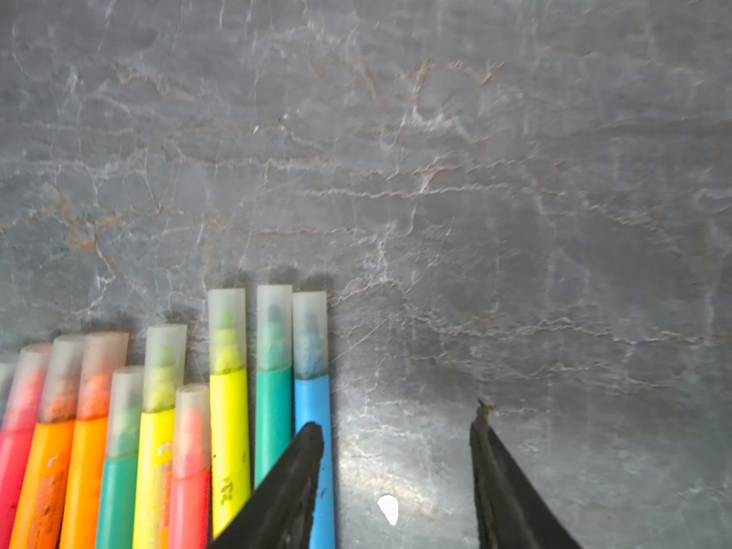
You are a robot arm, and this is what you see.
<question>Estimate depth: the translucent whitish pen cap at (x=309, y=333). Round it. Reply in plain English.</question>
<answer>The range from the camera to the translucent whitish pen cap at (x=309, y=333) is 0.14 m.</answer>
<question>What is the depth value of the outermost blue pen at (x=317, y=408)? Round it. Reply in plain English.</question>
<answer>The z-distance from the camera to the outermost blue pen at (x=317, y=408) is 0.14 m.</answer>
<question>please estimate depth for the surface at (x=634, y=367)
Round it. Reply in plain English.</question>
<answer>The surface at (x=634, y=367) has a depth from the camera of 0.13 m.</answer>
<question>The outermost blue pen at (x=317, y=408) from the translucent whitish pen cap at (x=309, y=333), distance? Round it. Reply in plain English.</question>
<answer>The real-world distance between the outermost blue pen at (x=317, y=408) and the translucent whitish pen cap at (x=309, y=333) is approximately 0.03 m.</answer>
